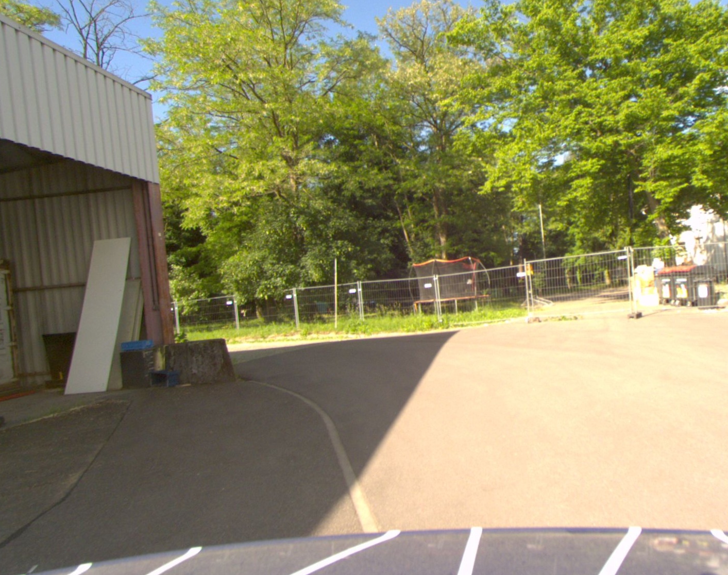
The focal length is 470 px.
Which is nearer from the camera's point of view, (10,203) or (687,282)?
(10,203)

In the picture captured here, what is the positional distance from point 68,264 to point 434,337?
903 centimetres

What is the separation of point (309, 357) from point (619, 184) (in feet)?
52.7

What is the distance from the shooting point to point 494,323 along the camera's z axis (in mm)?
16599

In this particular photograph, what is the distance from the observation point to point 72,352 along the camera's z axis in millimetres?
10191

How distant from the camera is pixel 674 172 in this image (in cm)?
1499

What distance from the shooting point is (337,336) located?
62.2ft

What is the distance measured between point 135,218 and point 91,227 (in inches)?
40.4

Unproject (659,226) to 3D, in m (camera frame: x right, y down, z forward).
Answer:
(13.05, -2.70, 18.18)

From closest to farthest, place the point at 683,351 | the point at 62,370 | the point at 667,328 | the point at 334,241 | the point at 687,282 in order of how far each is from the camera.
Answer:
the point at 683,351 → the point at 667,328 → the point at 62,370 → the point at 687,282 → the point at 334,241

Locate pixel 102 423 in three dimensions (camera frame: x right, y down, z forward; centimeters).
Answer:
(-353, 196, 783)

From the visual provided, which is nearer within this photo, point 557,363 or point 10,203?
point 557,363

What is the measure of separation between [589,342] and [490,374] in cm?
273

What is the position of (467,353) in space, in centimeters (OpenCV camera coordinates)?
(245, 150, 1037)

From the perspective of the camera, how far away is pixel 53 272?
1112 cm

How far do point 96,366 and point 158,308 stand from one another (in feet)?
4.59

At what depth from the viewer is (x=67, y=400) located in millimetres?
9872

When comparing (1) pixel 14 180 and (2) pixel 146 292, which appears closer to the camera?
(2) pixel 146 292

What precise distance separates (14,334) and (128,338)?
280 centimetres

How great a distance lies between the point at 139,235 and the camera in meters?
10.4

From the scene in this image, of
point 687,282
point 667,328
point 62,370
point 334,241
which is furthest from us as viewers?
point 334,241

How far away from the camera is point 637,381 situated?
18.5ft

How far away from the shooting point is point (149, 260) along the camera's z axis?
1036cm
